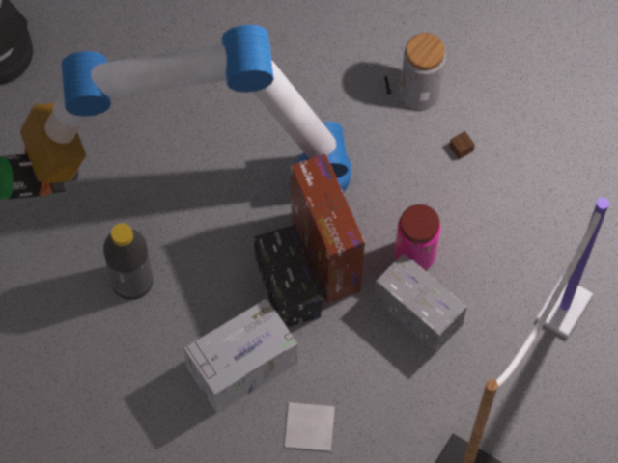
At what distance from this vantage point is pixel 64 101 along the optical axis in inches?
104.66

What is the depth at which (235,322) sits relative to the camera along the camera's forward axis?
2765mm

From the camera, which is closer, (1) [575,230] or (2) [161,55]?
(2) [161,55]

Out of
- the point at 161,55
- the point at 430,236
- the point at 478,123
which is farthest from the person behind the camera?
the point at 478,123

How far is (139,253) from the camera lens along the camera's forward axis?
274.8cm

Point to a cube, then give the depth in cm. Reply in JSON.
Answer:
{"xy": [462, 145], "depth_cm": 294.4}

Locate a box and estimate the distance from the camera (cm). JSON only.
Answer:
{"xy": [288, 276], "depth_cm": 280.5}

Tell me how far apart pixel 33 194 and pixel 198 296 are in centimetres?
29.2

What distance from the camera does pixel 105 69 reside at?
261.5cm

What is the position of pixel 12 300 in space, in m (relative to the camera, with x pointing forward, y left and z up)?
(2.870, 0.446, -0.104)

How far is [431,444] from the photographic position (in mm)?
2787

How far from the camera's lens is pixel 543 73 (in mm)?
3024

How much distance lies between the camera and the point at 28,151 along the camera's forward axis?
2.76 metres

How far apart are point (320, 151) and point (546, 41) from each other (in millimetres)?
469

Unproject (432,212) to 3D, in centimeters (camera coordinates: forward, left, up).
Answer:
(278.9, -18.0, 2.7)

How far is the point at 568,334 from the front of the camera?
2840 mm

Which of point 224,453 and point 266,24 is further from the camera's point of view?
point 266,24

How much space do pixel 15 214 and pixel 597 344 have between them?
903 mm

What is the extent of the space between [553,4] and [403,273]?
56.6 centimetres
